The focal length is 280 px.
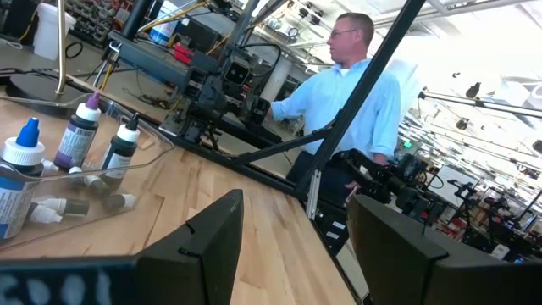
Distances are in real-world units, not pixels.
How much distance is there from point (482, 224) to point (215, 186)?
9.240ft

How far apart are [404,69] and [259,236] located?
371.8 centimetres

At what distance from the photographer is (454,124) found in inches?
142.51

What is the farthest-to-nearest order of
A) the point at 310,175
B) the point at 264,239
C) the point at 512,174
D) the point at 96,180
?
1. the point at 512,174
2. the point at 310,175
3. the point at 264,239
4. the point at 96,180

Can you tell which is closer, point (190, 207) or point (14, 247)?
point (14, 247)

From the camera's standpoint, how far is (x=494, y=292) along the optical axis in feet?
0.15

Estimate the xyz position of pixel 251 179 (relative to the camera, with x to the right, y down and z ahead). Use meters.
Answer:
(-0.047, 0.050, 0.577)

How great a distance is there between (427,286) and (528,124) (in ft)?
14.12

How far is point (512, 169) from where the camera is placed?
2967 millimetres

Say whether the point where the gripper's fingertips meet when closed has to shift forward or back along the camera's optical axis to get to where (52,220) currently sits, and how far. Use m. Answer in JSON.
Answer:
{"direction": "forward", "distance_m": 0.143}

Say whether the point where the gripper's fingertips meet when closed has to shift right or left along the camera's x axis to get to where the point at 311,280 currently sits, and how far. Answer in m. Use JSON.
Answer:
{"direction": "right", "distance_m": 0.043}

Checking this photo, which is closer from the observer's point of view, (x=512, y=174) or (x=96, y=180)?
(x=96, y=180)

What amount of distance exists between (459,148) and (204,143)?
3722 millimetres

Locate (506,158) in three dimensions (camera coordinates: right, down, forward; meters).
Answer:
(2.603, 0.029, 3.033)

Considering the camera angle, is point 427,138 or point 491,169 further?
point 427,138

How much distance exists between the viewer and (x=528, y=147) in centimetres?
298.0

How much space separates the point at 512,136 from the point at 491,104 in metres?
0.45

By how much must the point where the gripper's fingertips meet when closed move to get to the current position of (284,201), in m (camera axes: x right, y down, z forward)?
(0.012, 0.075, 0.456)

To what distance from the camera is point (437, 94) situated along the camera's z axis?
3.61m

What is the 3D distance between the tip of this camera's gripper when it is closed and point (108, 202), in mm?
288

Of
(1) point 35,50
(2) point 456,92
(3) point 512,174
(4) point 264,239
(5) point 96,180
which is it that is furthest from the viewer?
(2) point 456,92

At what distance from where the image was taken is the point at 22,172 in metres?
0.22

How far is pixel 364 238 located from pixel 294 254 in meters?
0.35

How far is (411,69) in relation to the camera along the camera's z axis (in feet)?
11.44

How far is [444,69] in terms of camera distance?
348.6 centimetres

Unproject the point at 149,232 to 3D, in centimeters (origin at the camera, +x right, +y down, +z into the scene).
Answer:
(-14.0, 8.7, 30.8)

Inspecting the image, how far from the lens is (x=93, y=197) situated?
1.011ft
